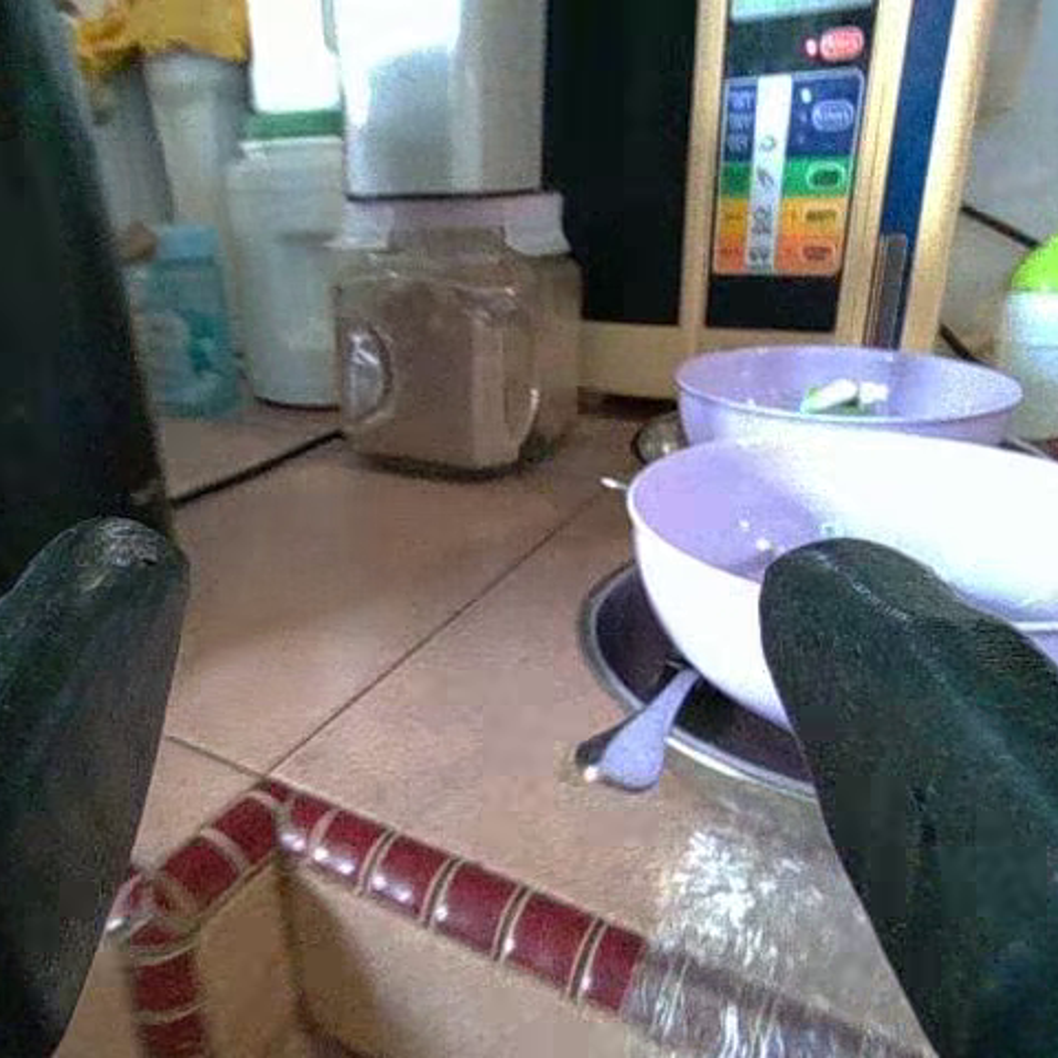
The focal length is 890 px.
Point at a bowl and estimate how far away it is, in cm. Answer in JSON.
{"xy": [929, 386], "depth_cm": 42.9}
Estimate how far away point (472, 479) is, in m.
0.494
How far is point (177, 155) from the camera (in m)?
0.756
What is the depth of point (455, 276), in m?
0.445
